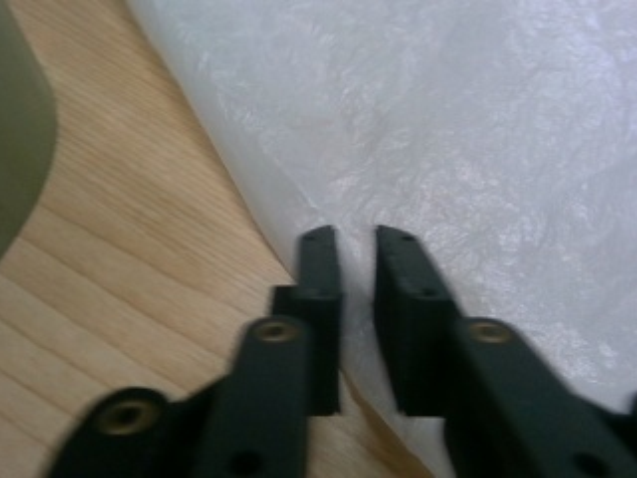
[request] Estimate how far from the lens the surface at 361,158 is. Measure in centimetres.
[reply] It's about 11.9 cm away.
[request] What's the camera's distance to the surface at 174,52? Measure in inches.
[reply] Its depth is about 6.0 in.
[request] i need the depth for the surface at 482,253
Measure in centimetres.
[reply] Somewhere near 11.6 cm.
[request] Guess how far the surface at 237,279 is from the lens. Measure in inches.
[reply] Roughly 4.5 in.
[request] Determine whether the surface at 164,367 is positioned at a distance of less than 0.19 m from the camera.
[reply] yes
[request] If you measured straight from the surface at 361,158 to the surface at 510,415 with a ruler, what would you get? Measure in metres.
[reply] Straight line: 0.081 m.
